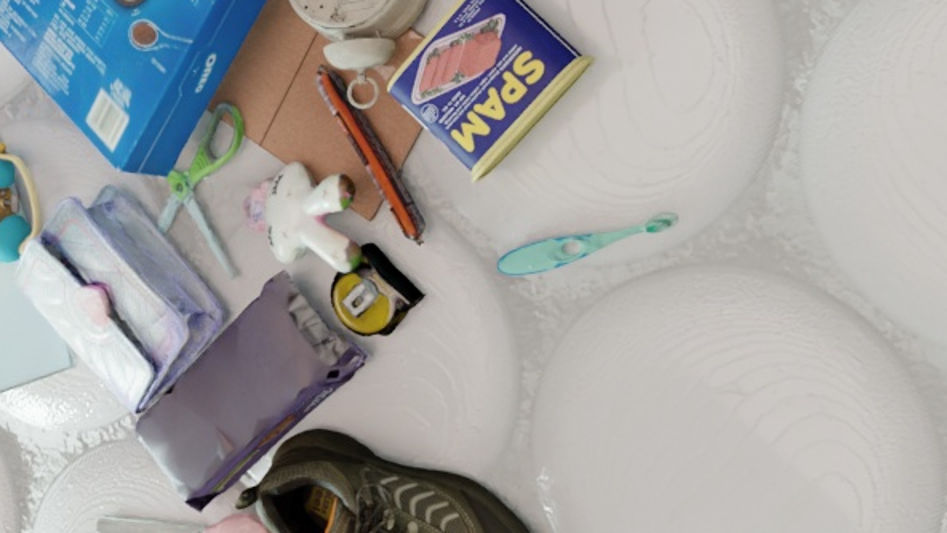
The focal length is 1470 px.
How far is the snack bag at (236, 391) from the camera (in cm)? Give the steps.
Edges: (164, 473), (322, 315)
True size ≈ 17.5 cm
Size in pixels = √((322 − 164)² + (473 − 315)²) = 223 px
Distance from the camera = focal length × true size ÷ size in pixels = 1470 × 17.5 ÷ 223 = 115.4 cm
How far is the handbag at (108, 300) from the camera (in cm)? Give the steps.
Edges: (51, 212), (185, 372)
True size ≈ 16.9 cm
Size in pixels = √((185 − 51)² + (372 − 212)²) = 209 px
Distance from the camera = focal length × true size ÷ size in pixels = 1470 × 16.9 ÷ 209 = 118.9 cm
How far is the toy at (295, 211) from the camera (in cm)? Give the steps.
Edges: (245, 203), (352, 203)
True size ≈ 8.0 cm
Size in pixels = 352 − 245 = 107 px
Distance from the camera = focal length × true size ÷ size in pixels = 1470 × 8.0 ÷ 107 = 109.9 cm
